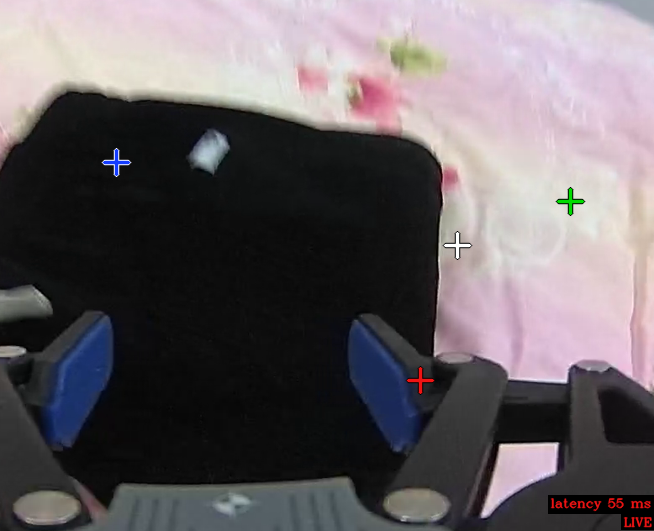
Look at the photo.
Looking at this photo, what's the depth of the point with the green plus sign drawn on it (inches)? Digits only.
19.2
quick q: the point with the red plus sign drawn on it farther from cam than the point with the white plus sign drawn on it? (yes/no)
no
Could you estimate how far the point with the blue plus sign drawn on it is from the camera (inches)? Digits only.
14.2
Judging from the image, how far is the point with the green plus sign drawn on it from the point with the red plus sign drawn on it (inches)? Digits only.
17.1
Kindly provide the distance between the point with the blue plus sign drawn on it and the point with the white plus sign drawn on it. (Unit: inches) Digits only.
9.5
